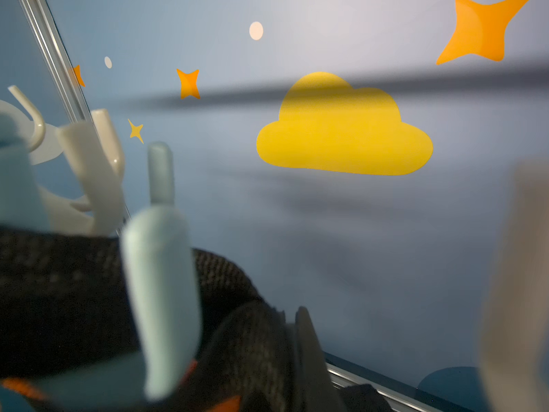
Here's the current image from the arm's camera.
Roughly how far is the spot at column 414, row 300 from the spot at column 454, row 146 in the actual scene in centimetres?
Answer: ~24.3cm
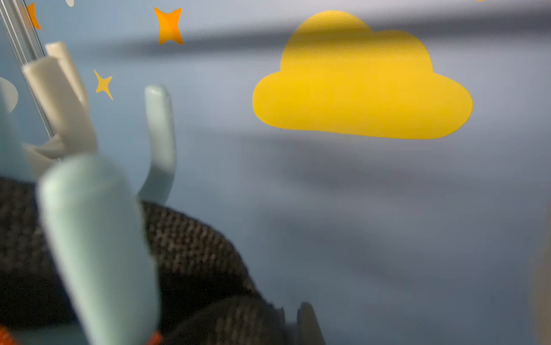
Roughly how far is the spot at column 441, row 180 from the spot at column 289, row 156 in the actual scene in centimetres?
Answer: ~19.3cm
